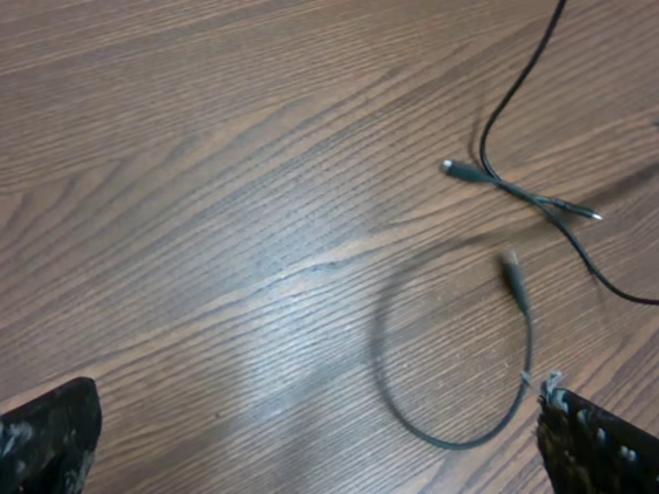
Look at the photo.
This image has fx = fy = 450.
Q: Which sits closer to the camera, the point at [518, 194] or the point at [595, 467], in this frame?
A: the point at [595, 467]
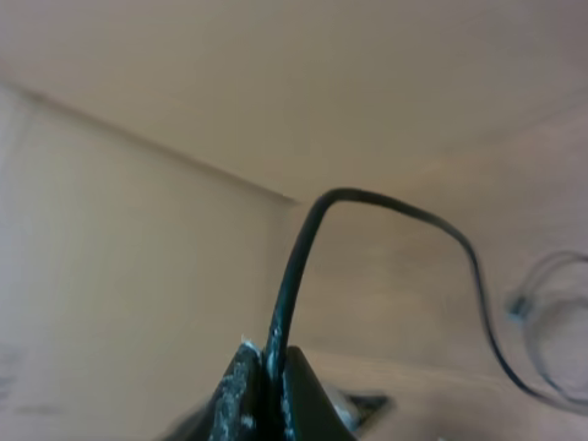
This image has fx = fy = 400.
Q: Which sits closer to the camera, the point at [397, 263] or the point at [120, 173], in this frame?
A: the point at [397, 263]
